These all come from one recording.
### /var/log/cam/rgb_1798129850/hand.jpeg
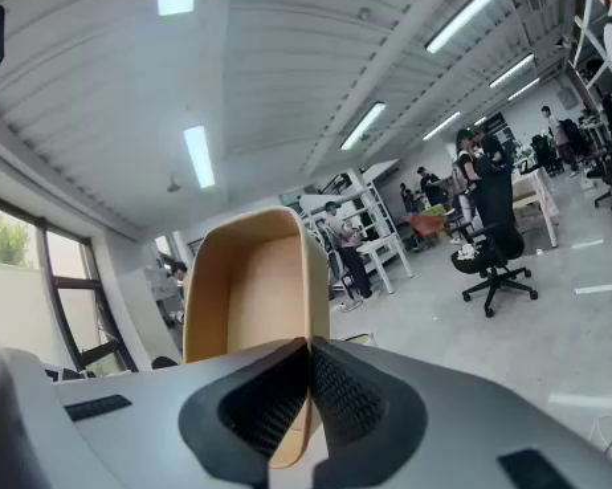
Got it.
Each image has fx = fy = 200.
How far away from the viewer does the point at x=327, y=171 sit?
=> 15.0 ft.
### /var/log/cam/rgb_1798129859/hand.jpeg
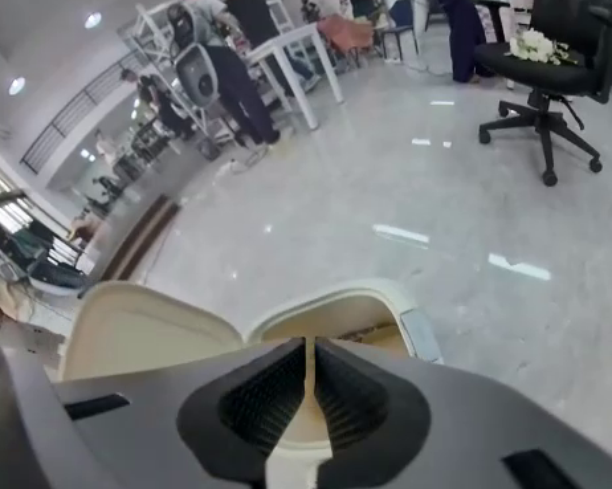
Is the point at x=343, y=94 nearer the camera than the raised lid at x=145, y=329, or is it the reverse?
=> The nearer one is the raised lid at x=145, y=329.
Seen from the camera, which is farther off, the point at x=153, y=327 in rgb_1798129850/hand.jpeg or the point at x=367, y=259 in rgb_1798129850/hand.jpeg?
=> The point at x=367, y=259 in rgb_1798129850/hand.jpeg is further.
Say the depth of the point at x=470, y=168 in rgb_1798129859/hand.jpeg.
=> Estimated at 2.3 ft.
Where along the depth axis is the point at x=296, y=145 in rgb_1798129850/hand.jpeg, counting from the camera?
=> Around 10.7 ft.
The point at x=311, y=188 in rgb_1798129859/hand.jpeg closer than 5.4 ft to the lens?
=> yes
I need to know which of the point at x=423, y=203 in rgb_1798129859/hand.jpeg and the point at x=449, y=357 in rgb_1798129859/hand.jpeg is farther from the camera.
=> The more distant is the point at x=423, y=203 in rgb_1798129859/hand.jpeg.
